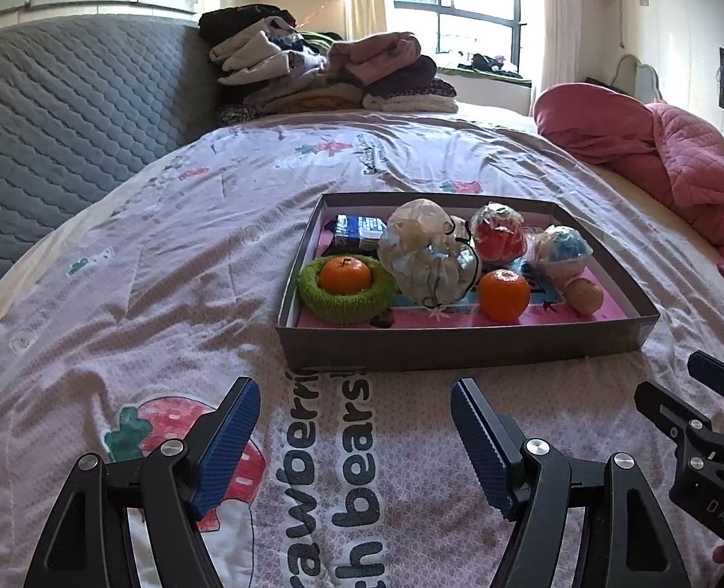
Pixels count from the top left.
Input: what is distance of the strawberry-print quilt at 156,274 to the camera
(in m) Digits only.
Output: 0.288
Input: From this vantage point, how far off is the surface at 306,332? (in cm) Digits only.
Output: 18.9
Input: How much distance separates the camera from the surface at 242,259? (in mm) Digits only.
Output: 304
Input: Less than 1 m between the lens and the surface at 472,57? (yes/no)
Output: No.
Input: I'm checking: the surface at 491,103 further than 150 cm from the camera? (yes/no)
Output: Yes.
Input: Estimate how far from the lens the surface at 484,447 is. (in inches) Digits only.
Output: 3.3
